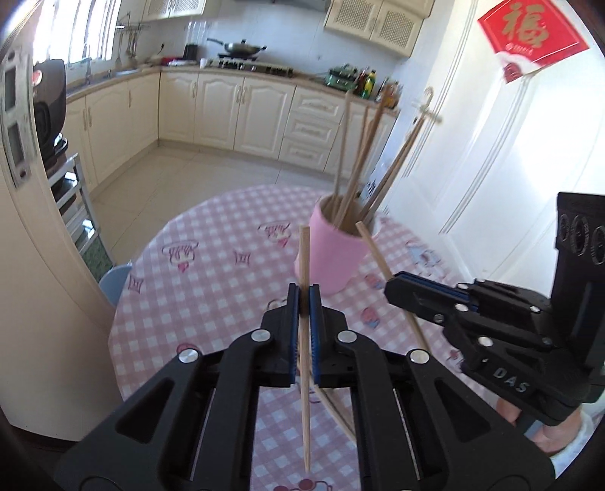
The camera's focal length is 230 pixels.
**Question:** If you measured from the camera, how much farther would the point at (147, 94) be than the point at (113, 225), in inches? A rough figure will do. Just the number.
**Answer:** 10

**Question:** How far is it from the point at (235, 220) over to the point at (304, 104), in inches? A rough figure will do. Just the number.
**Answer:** 61

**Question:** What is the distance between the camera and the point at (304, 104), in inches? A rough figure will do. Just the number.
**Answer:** 62

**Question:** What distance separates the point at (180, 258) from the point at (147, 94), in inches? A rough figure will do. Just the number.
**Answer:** 75

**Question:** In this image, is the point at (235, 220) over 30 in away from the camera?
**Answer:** no

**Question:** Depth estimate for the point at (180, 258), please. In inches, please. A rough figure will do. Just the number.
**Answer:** 11

